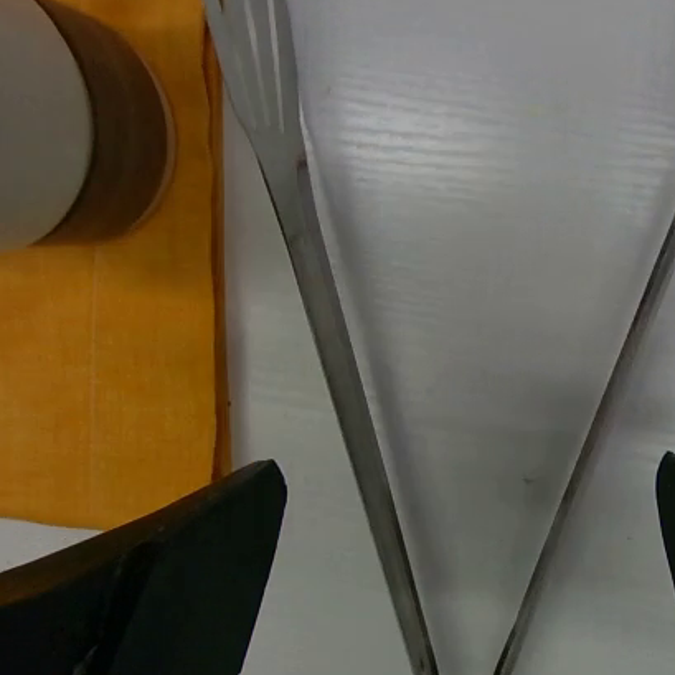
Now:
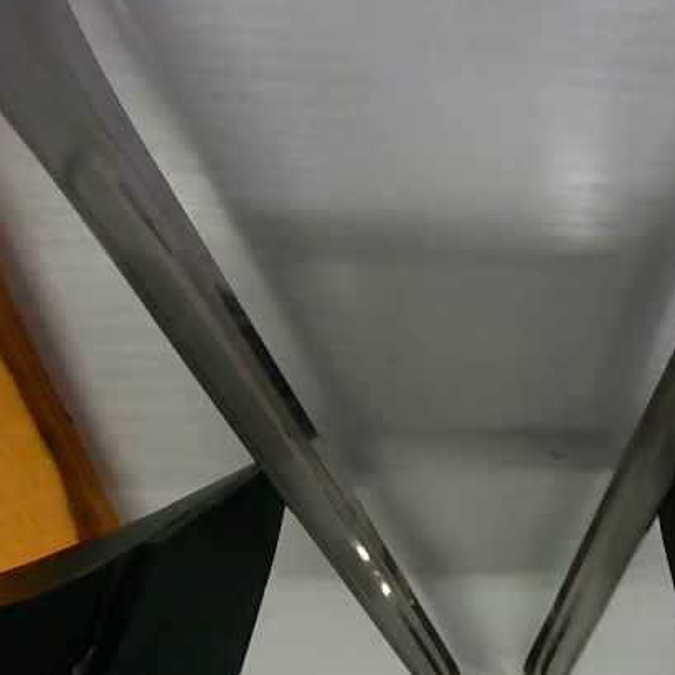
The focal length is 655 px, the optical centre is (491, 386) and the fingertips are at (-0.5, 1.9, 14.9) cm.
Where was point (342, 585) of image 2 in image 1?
[378, 567]
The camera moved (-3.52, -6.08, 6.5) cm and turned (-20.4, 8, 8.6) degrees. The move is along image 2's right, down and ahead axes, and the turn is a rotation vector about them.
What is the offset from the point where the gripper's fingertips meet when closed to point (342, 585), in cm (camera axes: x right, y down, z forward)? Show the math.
Match in image 1: (378, 567)
Lens distortion: small
Without the rotation = (378, 567) rotated by (20.4, -8, -8.6) degrees = (298, 353)
Shift in y = 353 − 585 = -232 px
Pixels from centre = 353 − 386 = -33 px
Depth = (focal length × move down − pixels from centre × move ahead) ÷ shift = (655 × (-6.08) − (-33) × 6.5) ÷ (-232) = (-3982.4 − (-214.5)) ÷ (-232) = -3767.9 ÷ (-232) = 16.2 cm
Right of the camera = (x − centre x) × depth ÷ focal length = (342 − 491) × 16.2 ÷ 655 = -3.7 cm
Down from the camera = (y − centre y) × depth ÷ focal length = (585 − 386) × 16.2 ÷ 655 = 4.9 cm
Offset = (right, down, depth) − fingertips = (-3.7, 4.9, 16.2) − (-0.5, 1.9, 14.9) = (-3.2, 3.0, 1.3) cm
Is that point where the fingertips would close? no
